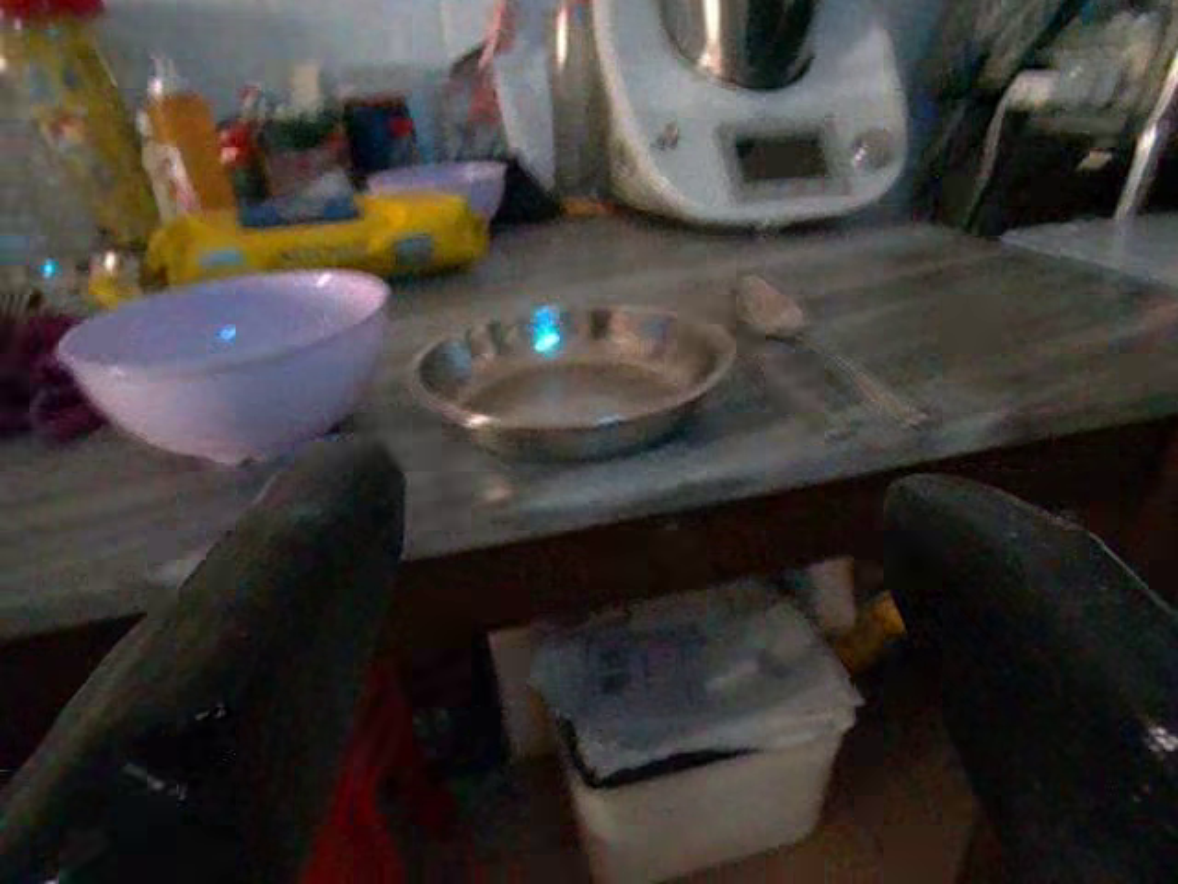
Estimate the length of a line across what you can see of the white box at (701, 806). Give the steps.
Physical size ≈ 29.2 cm
Endpoints: (578, 820), (823, 794)
Size in pixels = √((823 - 578)² + (820 - 794)²) = 246 px
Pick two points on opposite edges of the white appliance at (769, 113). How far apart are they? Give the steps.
Physical size ≈ 28.7 cm
Endpoints: (612, 113), (904, 113)
Size in pixels = 904 - 612 = 292 px
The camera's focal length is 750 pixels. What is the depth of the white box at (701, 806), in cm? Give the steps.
Depth = focal length × physical size / size in pixels = 750 × 29.2 / 246 = 89.0 cm
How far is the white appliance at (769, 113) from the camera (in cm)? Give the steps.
Depth = focal length × physical size / size in pixels = 750 × 28.7 / 292 = 73.7 cm
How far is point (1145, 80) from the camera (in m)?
0.716
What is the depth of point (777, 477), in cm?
33.5
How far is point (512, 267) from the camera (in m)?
0.639
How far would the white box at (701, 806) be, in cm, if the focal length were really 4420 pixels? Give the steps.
Depth = focal length × physical size / size in pixels = 4420 × 29.2 / 246 = 524.7 cm
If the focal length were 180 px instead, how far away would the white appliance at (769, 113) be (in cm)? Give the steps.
Depth = focal length × physical size / size in pixels = 180 × 28.7 / 292 = 17.7 cm
